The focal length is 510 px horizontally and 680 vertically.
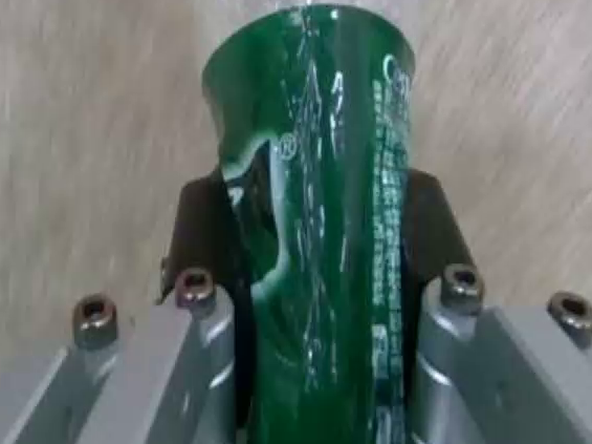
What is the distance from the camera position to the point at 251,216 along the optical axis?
0.099 m

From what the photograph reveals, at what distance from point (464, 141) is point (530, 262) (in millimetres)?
44

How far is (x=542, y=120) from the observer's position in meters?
0.214

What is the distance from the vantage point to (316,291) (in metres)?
0.093

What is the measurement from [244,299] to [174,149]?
9.3cm

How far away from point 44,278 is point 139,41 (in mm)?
70

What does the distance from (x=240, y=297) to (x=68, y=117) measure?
0.352ft

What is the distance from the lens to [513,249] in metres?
0.206

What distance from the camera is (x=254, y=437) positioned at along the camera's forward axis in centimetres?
9.7

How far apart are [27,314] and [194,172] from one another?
0.066 metres

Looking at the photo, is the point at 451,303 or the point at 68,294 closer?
the point at 451,303

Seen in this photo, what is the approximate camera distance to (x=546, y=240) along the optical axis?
0.687 ft

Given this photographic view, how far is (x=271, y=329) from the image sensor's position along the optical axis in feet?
0.311

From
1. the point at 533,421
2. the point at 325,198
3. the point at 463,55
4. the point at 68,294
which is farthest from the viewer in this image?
the point at 463,55

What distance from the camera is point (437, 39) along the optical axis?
0.675ft

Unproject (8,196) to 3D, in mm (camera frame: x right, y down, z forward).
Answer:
(-97, -6, 163)

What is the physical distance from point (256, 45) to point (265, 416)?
0.053m

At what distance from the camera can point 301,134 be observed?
9.6 centimetres

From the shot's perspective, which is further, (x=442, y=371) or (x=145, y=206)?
(x=145, y=206)

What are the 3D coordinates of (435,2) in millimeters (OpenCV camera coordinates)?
(56, -66, 207)

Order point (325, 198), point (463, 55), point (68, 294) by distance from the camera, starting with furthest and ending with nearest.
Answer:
point (463, 55), point (68, 294), point (325, 198)

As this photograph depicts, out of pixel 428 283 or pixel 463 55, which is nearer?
pixel 428 283

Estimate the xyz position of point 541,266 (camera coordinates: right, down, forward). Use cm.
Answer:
(9.5, 1.3, 20.8)
